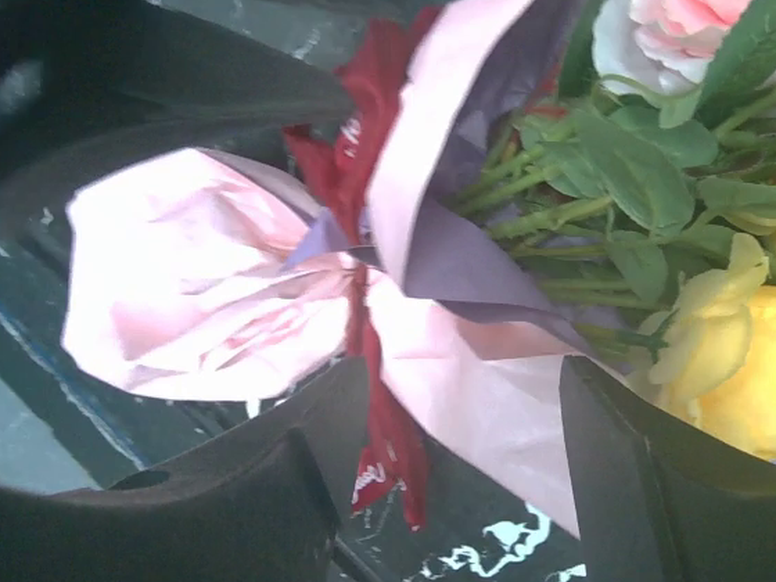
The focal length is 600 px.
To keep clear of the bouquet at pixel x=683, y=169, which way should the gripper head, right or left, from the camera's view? left
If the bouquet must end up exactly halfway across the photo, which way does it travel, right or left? left
